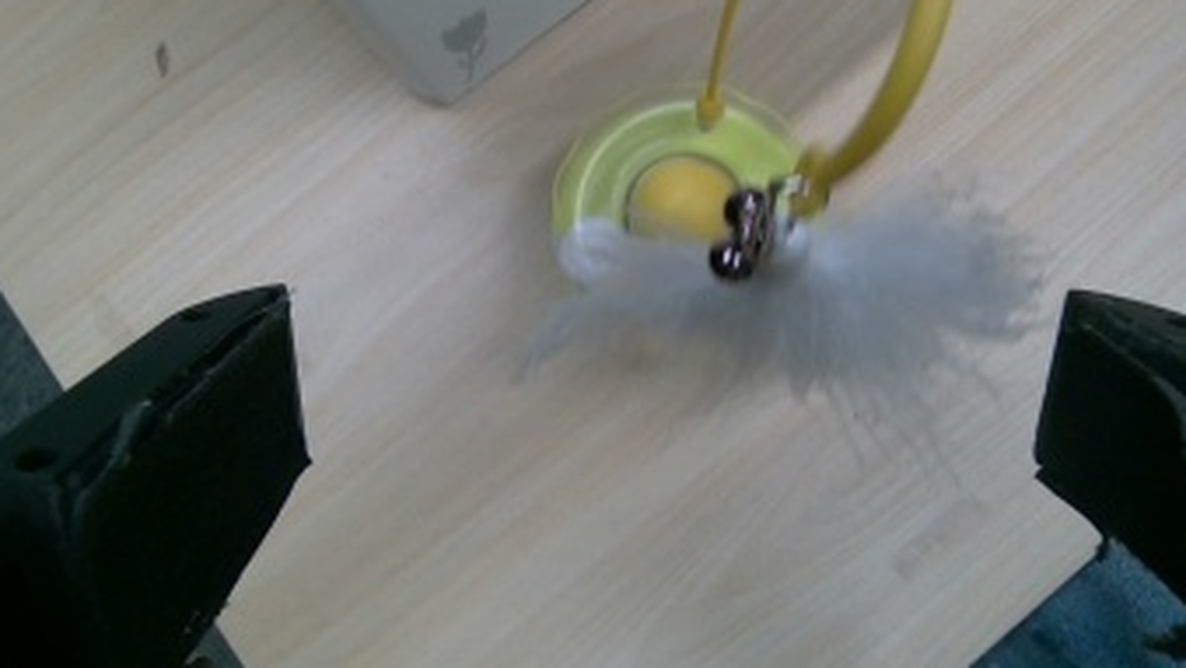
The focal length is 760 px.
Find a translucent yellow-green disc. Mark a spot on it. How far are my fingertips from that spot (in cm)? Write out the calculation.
Where the fingertips would meet: at (662, 323), depth ≈ 11.4 cm
Translucent yellow-green disc: at (652, 134), depth ≈ 25.8 cm
Forward = object depth - fingertip depth = 25.8 - 11.4 = 14.4 cm
Right of the fingertips ≈ 0.9 cm
Down from the fingertips ≈ -5.5 cm
Straight-line distance = √(forward² + right² + down²) = √(14.4² + 0.9² + (-5.5)²) = 15.4 cm
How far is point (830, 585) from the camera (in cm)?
26.6
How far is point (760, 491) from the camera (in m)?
0.273
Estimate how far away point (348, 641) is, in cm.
27.8
